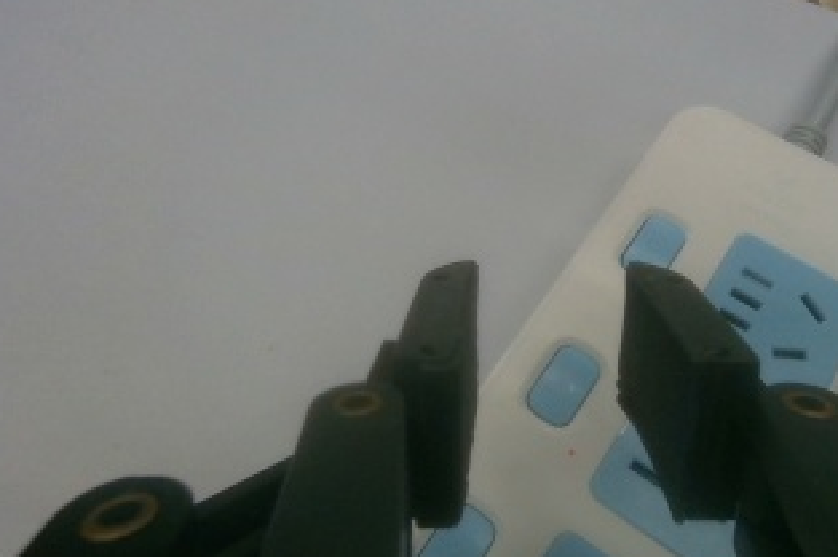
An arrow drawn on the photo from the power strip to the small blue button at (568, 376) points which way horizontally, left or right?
left
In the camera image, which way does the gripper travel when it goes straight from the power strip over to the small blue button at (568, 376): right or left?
left
